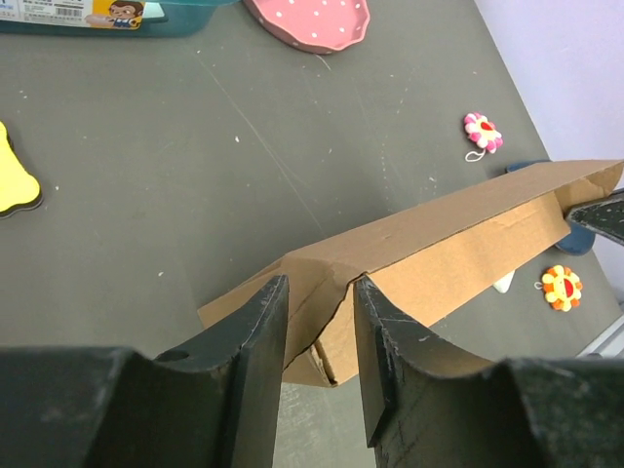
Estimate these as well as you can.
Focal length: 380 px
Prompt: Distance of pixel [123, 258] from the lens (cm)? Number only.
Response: 31.3

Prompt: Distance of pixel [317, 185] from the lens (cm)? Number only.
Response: 42.8

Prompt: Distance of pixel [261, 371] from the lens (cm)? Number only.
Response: 7.5

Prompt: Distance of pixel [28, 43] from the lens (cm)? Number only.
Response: 32.7

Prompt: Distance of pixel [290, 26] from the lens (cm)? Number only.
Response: 46.9

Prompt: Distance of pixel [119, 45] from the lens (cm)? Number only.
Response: 36.6

